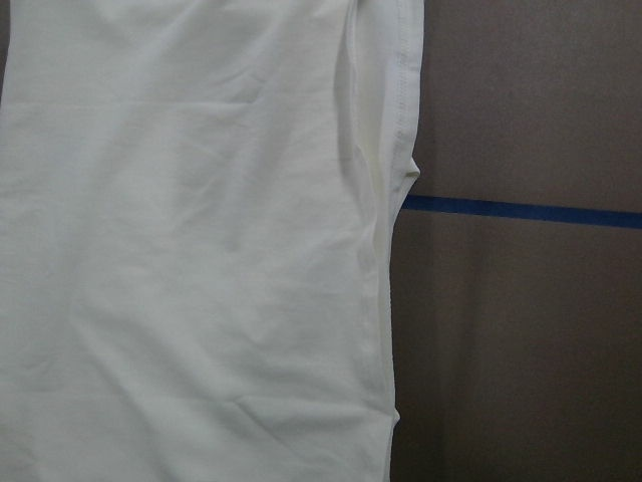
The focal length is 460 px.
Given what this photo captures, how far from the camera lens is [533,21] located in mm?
314

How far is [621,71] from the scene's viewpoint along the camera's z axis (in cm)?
30.2

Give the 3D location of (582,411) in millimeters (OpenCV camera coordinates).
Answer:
(162, 107, 289)

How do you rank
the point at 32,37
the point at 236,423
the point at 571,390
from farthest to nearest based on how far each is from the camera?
the point at 32,37
the point at 236,423
the point at 571,390

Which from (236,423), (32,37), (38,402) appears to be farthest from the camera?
(32,37)

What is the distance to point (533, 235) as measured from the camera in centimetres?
30.2

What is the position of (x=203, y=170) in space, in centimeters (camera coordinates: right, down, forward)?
(-8.7, -5.1, 34.0)

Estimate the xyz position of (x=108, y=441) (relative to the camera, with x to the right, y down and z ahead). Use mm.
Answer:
(-154, 145, 333)

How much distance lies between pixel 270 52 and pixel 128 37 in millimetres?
116

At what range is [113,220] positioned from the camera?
0.349m

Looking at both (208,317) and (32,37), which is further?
(32,37)

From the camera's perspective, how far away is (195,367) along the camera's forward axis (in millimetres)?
329

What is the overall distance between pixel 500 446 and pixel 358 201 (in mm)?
182

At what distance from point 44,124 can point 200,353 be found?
0.726 ft

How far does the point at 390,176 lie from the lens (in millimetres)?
313

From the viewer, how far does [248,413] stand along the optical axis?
32.1 centimetres

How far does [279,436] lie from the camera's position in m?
0.316

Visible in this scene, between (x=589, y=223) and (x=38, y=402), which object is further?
(x=38, y=402)

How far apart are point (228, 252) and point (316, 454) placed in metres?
0.150

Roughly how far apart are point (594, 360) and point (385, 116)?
206 mm

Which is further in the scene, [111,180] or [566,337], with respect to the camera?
[111,180]

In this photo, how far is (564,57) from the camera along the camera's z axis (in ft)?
1.012

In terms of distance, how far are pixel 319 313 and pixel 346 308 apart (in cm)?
1.9
